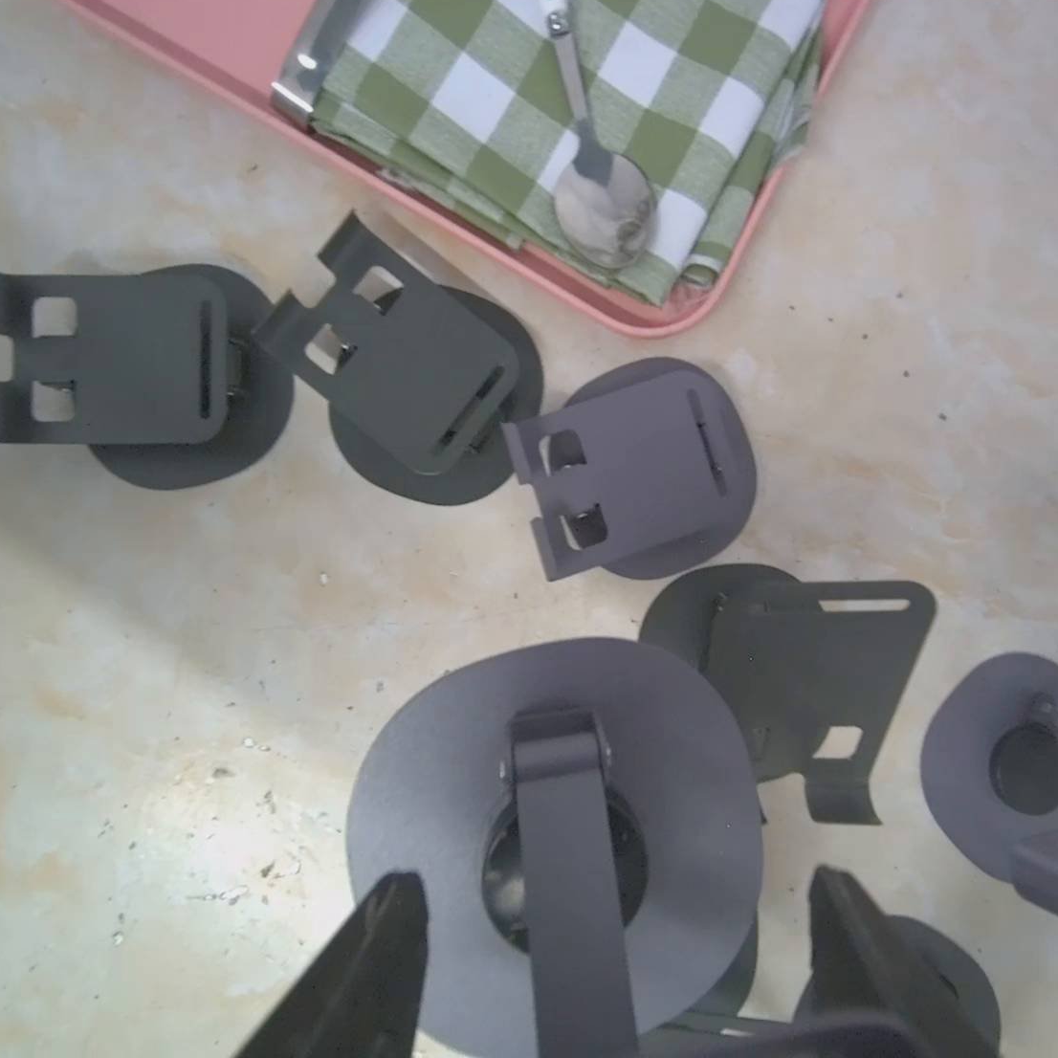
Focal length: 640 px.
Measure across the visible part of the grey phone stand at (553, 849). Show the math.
Real size ≈ 8.1 cm
Edge pixels: (349, 864), (759, 834)
Size in pixels = sqrt((759 - 349)^2 + (864 - 834)^2) = 411 px
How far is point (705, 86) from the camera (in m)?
0.26
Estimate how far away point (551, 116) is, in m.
0.26
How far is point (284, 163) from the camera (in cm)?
26.5
